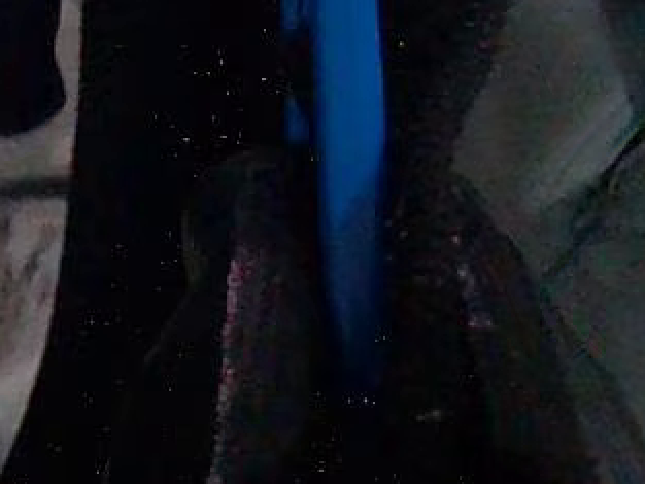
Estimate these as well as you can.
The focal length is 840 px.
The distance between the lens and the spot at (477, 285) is 2.6 inches.
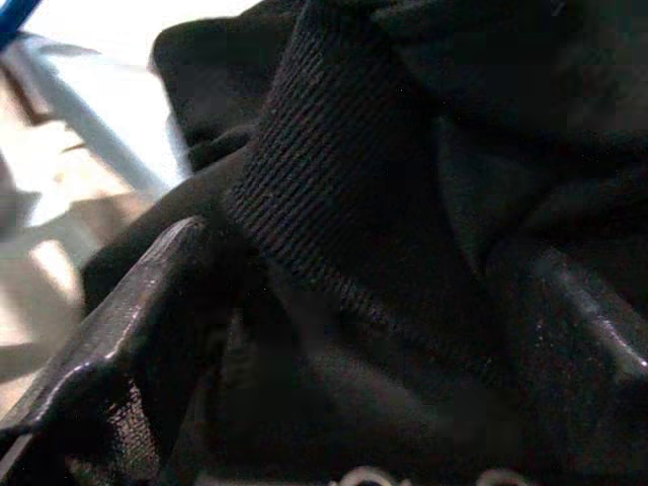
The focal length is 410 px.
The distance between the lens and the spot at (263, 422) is 3.7 inches.
